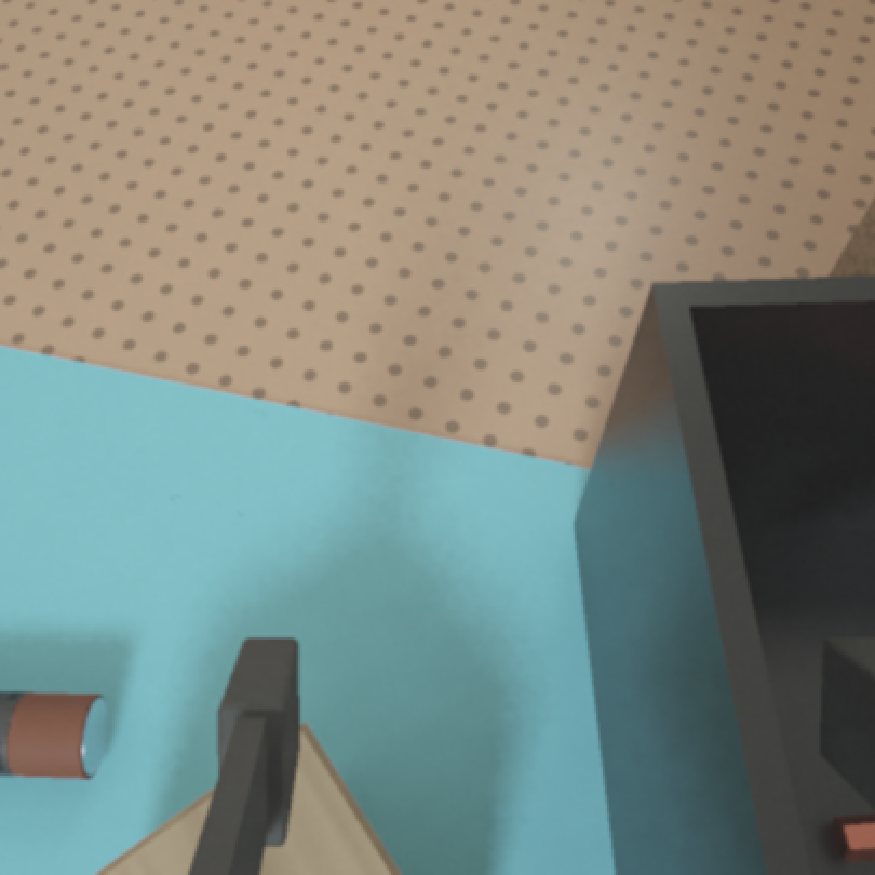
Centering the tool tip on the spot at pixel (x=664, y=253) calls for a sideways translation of 4.5 cm to the right.
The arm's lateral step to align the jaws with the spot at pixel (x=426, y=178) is 1.1 cm to the left.
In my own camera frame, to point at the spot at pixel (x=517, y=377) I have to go up.
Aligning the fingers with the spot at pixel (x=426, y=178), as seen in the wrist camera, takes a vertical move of 8.5 cm up.
